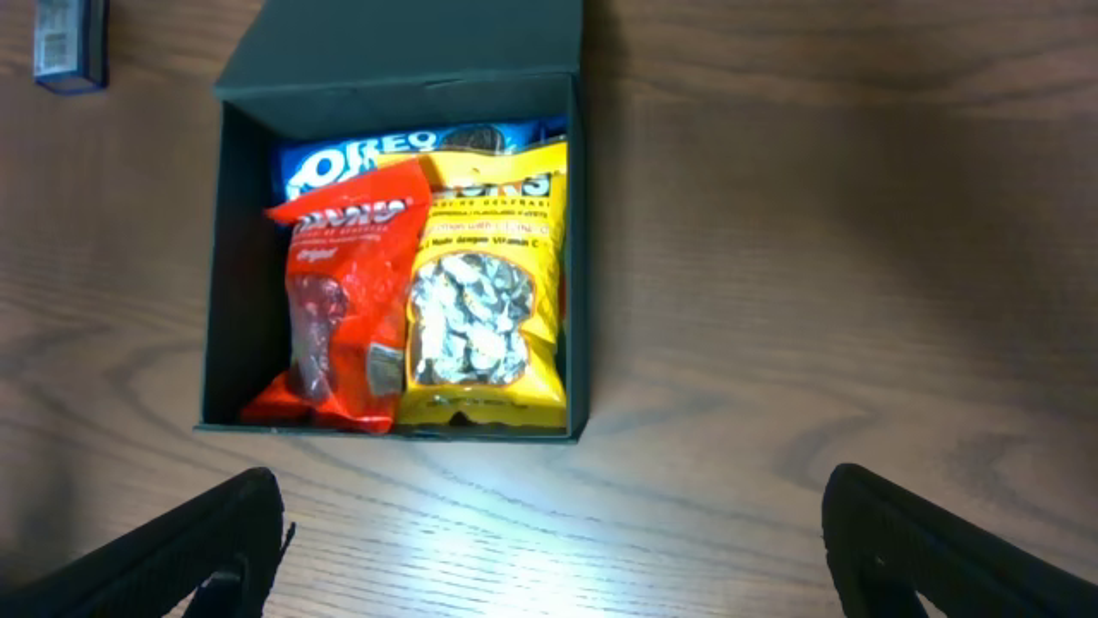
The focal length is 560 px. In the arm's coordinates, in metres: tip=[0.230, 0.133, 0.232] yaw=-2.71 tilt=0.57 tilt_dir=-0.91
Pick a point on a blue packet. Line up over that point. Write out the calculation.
Blue packet: pixel (318, 163)
Going straight down, the gripper lands at: (604, 415)
Gap right in the image ≈ -0.166 m
Gap up in the image ≈ 0.148 m
Image right, in the arm's axes = (cos(yaw), sin(yaw)) = (cos(-2.71), sin(-2.71)) = (-0.908, -0.418)
Image up, in the arm's axes = (-sin(yaw), cos(yaw)) = (0.418, -0.908)
Move = gap right × image right + gap up × image up = -0.166 × (-0.908, -0.418) + 0.148 × (0.418, -0.908) = (0.213, -0.065) m
Target = tip + move = (0.230, 0.133) + (0.213, -0.065) = (0.443, 0.068) m
Distance to move = √(0.213² + (-0.065)²) = 0.223 m
Lined up to begin with (within 0.02 m)? 0.223 ≥ 0.02, so no
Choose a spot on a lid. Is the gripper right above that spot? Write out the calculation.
Lid: pixel (318, 42)
Going straight down, the gripper lands at: (604, 415)
Gap right in the image ≈ -0.151 m
Gap up in the image ≈ 0.204 m
Image right, in the arm's axes = (cos(yaw), sin(yaw)) = (cos(-2.71), sin(-2.71)) = (-0.908, -0.418)
Image up, in the arm's axes = (-sin(yaw), cos(yaw)) = (0.418, -0.908)
Move = gap right × image right + gap up × image up = -0.151 × (-0.908, -0.418) + 0.204 × (0.418, -0.908) = (0.222, -0.122) m
Target = tip + move = (0.230, 0.133) + (0.222, -0.122) = (0.452, 0.011) m
Distance to move = √(0.222² + (-0.122)²) = 0.253 m
Lined up (within 0.02 m)? 0.253 ≥ 0.02, so no
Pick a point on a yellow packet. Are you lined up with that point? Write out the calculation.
Yellow packet: pixel (486, 268)
Going straight down, the gripper lands at: (604, 415)
Gap right in the image ≈ -0.059 m
Gap up in the image ≈ 0.079 m
Image right, in the arm's axes = (cos(yaw), sin(yaw)) = (cos(-2.71), sin(-2.71)) = (-0.908, -0.418)
Image up, in the arm's axes = (-sin(yaw), cos(yaw)) = (0.418, -0.908)
Move = gap right × image right + gap up × image up = -0.059 × (-0.908, -0.418) + 0.079 × (0.418, -0.908) = (0.087, -0.047) m
Target = tip + move = (0.230, 0.133) + (0.087, -0.047) = (0.317, 0.086) m
Distance to move = √(0.087² + (-0.047)²) = 0.099 m
Lined up (within 0.02 m)? 0.099 ≥ 0.02, so no
